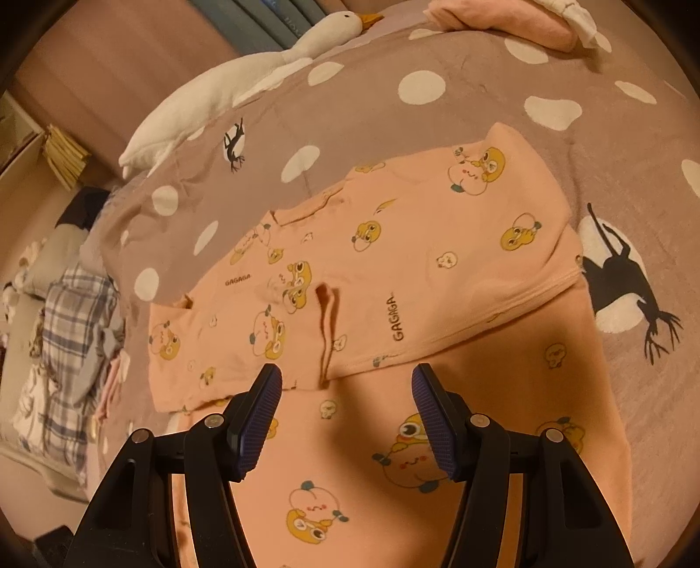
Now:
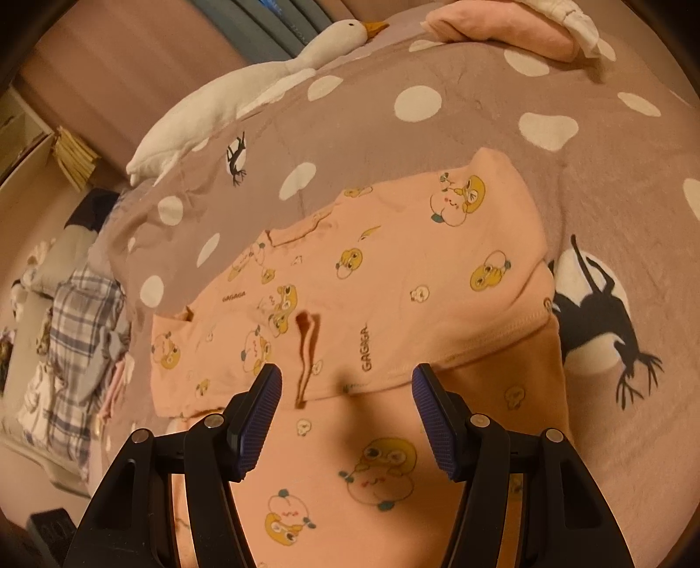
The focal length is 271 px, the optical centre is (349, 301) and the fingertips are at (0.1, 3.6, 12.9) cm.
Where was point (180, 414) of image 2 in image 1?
[182, 408]
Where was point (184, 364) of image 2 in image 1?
[185, 354]
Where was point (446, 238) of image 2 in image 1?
[468, 206]
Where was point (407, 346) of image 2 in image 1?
[442, 311]
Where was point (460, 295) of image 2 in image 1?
[492, 256]
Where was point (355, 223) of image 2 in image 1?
[369, 197]
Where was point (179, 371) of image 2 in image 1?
[179, 362]
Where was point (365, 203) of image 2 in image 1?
[378, 178]
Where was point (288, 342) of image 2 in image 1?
[306, 317]
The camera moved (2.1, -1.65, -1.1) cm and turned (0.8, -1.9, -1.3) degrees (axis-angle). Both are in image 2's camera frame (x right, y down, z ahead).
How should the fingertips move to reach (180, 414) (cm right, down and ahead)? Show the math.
Same point in image 1: (182, 408)
Lens distortion: too large to triangulate
Estimated depth ≈ 23.1 cm
Right of the camera ≈ -18.2 cm
Down from the camera ≈ 12.2 cm
Offset = (right, down, depth) − fingertips = (-18.2, 12.2, 23.1) − (0.1, 3.6, 12.9) = (-18.3, 8.6, 10.2) cm
Between the fingers? no
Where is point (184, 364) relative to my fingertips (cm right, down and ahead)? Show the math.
Same point in image 1: (185, 354)
Lens distortion: too large to triangulate
Estimated depth ≈ 27.0 cm
Right of the camera ≈ -19.4 cm
Down from the camera ≈ 7.4 cm
Offset = (right, down, depth) − fingertips = (-19.4, 7.4, 27.0) − (0.1, 3.6, 12.9) = (-19.5, 3.8, 14.1) cm
Between the fingers? no
